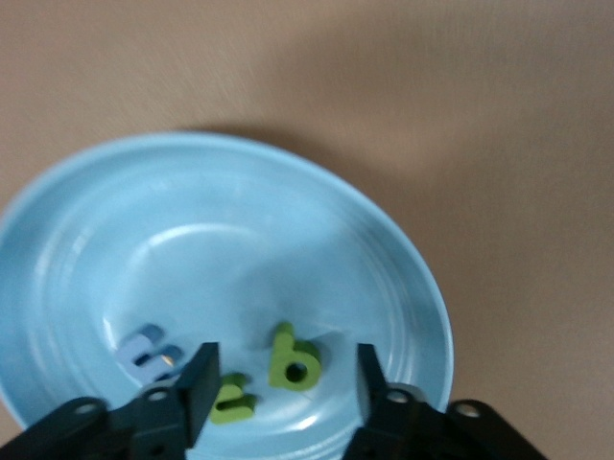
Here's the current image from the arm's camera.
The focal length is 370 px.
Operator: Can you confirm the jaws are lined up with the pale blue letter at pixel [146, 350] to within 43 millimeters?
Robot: Nope
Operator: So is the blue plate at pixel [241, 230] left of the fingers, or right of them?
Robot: From what I can see, left.
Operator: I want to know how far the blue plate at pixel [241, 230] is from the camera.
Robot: Looks like 157 millimeters.
